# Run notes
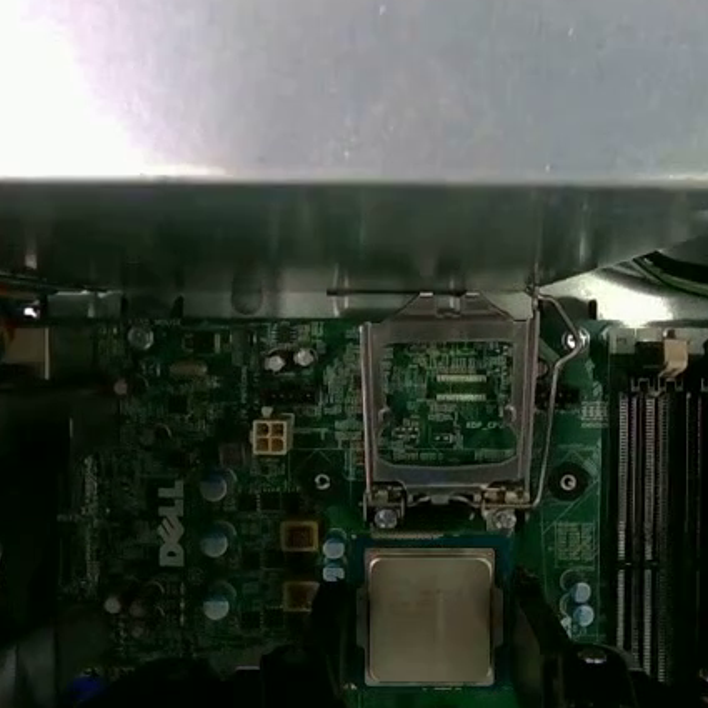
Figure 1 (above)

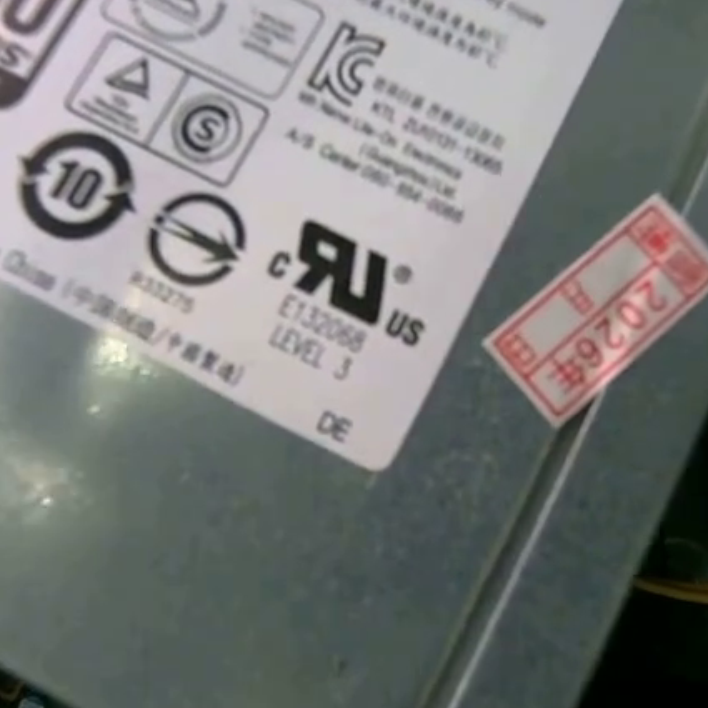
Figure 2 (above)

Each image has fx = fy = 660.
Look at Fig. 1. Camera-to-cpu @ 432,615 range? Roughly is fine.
0.15 m from the camera.
